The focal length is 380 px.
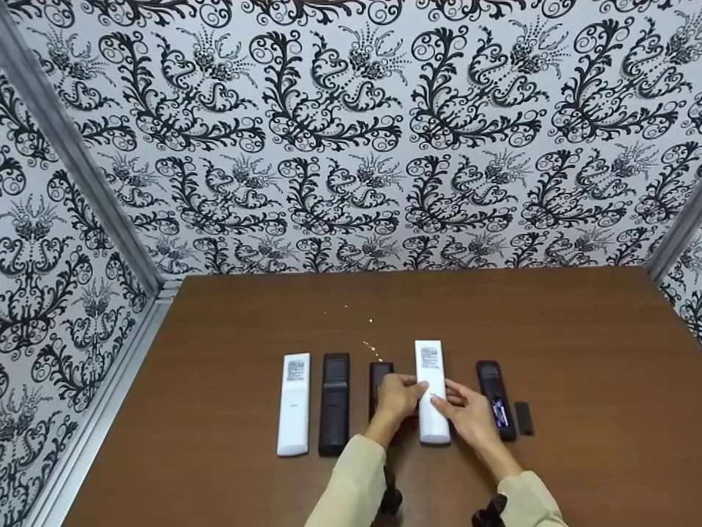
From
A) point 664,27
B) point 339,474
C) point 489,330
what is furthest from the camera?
point 489,330

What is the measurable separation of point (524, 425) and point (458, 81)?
1.864 feet

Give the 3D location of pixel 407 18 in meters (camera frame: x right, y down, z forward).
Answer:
(0.078, -0.339, 0.522)

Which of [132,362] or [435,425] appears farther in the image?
[132,362]

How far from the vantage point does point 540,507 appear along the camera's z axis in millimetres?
456

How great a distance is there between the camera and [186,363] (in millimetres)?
773

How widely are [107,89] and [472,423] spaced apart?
0.790m

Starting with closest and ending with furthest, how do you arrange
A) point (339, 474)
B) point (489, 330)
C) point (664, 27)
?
point (339, 474) < point (664, 27) < point (489, 330)

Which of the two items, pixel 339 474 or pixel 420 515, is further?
pixel 420 515

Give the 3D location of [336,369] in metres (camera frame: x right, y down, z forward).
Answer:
(-0.027, 0.197, 0.719)

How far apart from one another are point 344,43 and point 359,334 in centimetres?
52.4

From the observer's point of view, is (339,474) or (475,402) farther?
(475,402)

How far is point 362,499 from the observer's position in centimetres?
45.6

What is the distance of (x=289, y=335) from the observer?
0.802 m

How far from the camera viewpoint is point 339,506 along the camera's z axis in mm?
444

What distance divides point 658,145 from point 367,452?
0.726 m

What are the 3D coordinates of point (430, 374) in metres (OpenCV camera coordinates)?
(0.141, 0.197, 0.675)

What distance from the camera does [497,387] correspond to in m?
0.664

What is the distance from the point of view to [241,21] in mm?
545

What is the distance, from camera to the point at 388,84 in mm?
589

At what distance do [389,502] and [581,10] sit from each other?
72.4cm

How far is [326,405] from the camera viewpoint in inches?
26.47

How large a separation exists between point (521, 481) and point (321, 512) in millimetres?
258
